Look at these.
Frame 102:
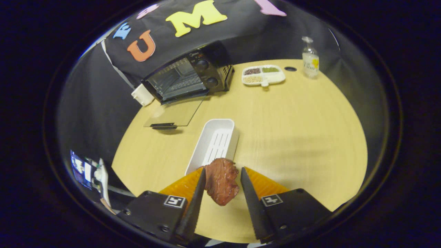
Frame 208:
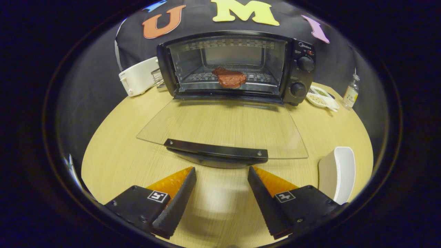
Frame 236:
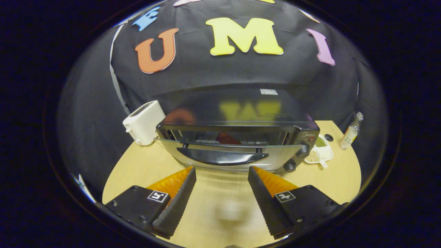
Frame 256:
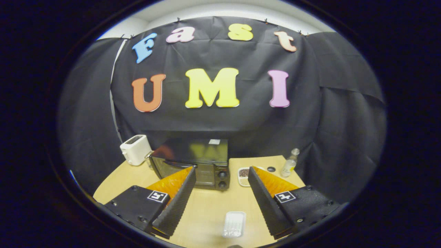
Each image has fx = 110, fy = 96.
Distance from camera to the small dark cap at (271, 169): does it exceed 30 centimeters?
Yes.
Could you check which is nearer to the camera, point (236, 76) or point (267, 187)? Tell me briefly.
That's point (267, 187).
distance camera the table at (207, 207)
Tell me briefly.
That's 32.8 centimeters.
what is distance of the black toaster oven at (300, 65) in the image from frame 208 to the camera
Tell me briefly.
Close to 15.1 centimeters.
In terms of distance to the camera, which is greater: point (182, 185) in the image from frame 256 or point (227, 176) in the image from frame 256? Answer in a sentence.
The farther one is point (227, 176) in the image from frame 256.
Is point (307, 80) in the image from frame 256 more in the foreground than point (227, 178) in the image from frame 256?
No.
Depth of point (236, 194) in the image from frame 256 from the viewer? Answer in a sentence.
Point (236, 194) in the image from frame 256 sits about 40.1 centimeters away.
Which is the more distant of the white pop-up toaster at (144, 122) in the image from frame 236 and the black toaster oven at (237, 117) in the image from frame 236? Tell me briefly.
Probably the white pop-up toaster.
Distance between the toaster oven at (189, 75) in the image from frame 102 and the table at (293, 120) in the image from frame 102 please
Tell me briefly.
About 56.3 centimeters apart.
